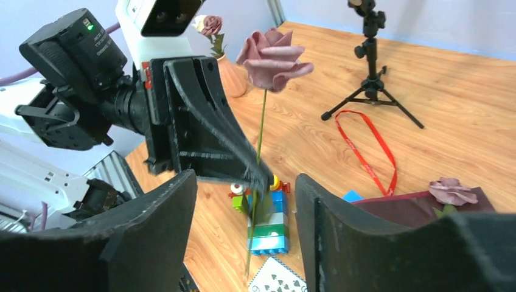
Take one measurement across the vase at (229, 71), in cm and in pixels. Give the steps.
Real span ~ 12.1 cm
Edge pixels: (224, 54), (238, 97)
Span in the image = sqrt((238 - 224)**2 + (97 - 54)**2) = 45 px
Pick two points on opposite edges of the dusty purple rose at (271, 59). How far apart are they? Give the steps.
Real span ~ 3.4 cm
Edge pixels: (249, 76), (291, 45)
Span in the image = sqrt((291 - 249)**2 + (76 - 45)**2) = 52 px
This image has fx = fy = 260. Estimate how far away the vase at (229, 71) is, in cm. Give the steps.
Distance from the camera = focal length * real span / span in the image = 260 * 12.1 / 45 = 69.9 cm
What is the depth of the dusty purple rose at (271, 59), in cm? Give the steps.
Distance from the camera = focal length * real span / span in the image = 260 * 3.4 / 52 = 17.0 cm
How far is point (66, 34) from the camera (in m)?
0.20
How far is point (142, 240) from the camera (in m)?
0.08
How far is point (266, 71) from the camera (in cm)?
17.2
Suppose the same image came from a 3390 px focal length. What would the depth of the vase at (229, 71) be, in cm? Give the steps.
Distance from the camera = focal length * real span / span in the image = 3390 * 12.1 / 45 = 911.5 cm
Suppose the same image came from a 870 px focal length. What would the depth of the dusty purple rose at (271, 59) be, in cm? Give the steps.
Distance from the camera = focal length * real span / span in the image = 870 * 3.4 / 52 = 56.9 cm
